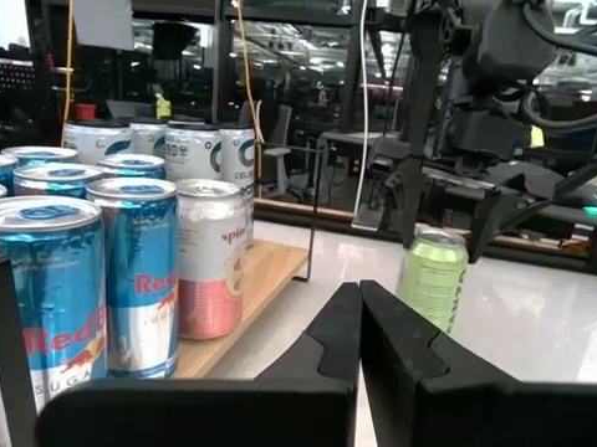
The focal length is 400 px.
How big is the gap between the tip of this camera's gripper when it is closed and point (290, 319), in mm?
360

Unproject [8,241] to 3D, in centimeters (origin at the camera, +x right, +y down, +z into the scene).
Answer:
(-11.9, 0.7, 16.9)

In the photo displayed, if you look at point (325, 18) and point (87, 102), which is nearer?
point (87, 102)

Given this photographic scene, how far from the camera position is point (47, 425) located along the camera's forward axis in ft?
0.121

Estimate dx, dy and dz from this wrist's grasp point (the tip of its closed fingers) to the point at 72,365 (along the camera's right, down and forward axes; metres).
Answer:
(-0.122, 0.047, 0.084)

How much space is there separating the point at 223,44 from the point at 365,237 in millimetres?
3067

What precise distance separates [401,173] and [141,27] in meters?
3.722

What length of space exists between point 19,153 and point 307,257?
0.326 m

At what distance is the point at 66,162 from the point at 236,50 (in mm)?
3384

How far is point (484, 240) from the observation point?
0.394 m

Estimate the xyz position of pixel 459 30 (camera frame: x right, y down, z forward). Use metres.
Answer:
(0.156, -0.187, 0.383)

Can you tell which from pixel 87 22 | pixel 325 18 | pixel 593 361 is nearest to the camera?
pixel 593 361

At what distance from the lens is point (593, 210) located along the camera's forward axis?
84.3 cm

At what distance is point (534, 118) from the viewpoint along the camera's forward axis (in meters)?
0.340

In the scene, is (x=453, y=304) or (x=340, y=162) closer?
(x=453, y=304)

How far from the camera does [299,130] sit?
3416 mm

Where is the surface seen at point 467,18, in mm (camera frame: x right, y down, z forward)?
(173, -211, 405)

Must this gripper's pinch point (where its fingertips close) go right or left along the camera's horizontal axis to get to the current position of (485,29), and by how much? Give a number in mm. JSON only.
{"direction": "right", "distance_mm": 141}

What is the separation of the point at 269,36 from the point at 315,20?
0.396 metres

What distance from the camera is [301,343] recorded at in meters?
0.070

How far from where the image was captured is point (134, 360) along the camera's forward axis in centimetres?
25.7

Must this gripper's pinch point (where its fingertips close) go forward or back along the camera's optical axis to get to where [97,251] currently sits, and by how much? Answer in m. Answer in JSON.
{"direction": "forward", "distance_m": 0.088}

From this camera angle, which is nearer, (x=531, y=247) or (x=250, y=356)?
(x=250, y=356)

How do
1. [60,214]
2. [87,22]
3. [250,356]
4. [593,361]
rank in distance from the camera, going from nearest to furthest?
[60,214], [250,356], [593,361], [87,22]

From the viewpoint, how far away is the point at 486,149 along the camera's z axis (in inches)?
13.63

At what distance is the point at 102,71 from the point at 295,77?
1.431 metres

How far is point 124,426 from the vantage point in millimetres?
36
